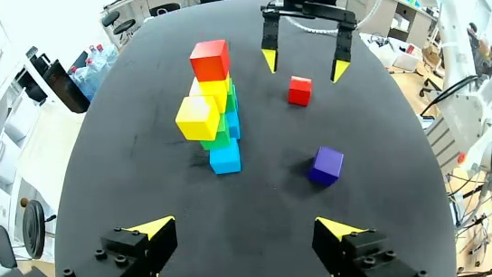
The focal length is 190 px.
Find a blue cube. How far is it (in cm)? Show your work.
Pixel: (223, 160)
Edge pixels: (210, 159), (239, 155)
Size in the image = sqrt((239 - 210)**2 + (159 - 155)**2) = 29 px
Actual size ~ 3.1 cm
Distance from the camera = focal length * actual size / size in the image = 190 * 3.1 / 29 = 20.3 cm
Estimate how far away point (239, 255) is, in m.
0.180
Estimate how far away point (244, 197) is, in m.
0.211
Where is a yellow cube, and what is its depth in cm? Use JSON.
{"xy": [197, 115], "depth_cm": 15.9}
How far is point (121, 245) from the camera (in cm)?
6.0
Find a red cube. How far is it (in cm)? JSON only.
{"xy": [300, 87], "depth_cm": 24.7}
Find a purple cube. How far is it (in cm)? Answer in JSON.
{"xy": [326, 168], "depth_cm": 18.7}
